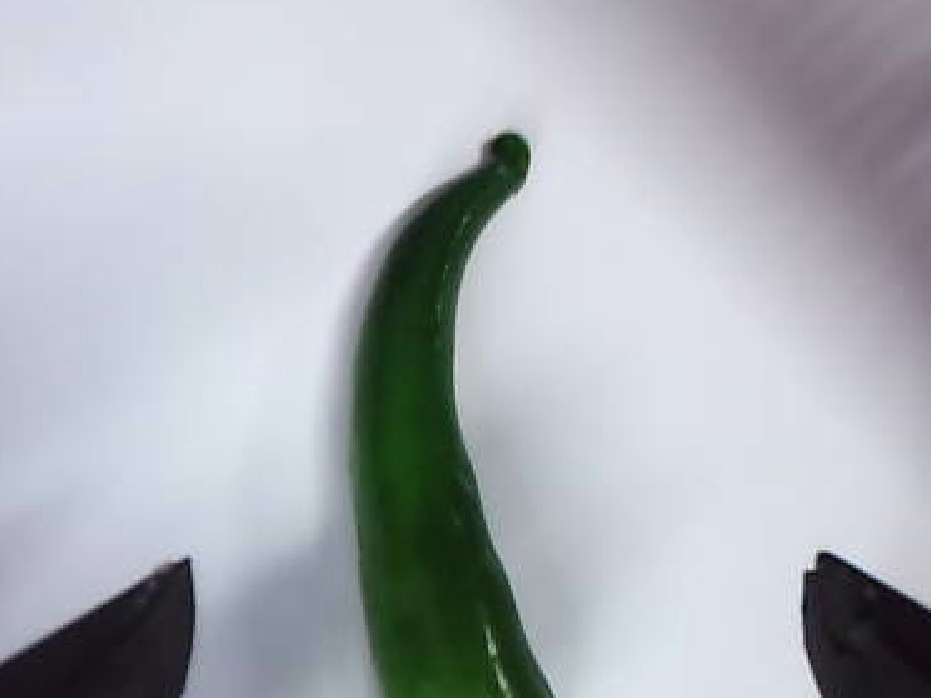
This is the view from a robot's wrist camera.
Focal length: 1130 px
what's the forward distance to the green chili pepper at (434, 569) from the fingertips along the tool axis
77 mm

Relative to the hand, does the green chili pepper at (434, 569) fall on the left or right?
left

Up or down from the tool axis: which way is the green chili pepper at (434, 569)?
down

